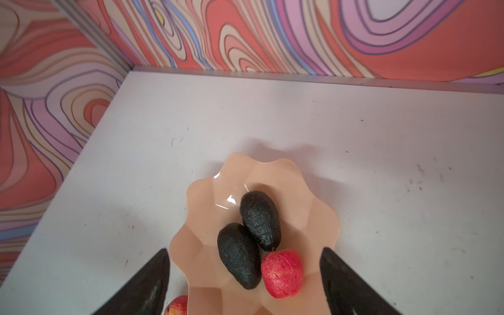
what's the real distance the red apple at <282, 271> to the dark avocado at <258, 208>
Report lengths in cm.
8.6
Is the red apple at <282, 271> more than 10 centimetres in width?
no
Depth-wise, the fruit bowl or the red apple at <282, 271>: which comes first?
red apple
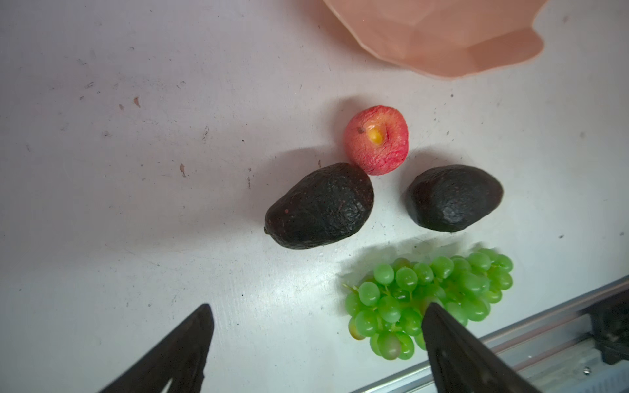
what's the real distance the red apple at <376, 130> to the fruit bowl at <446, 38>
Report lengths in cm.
13.7
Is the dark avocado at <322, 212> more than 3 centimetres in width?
yes
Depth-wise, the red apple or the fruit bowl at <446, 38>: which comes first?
red apple
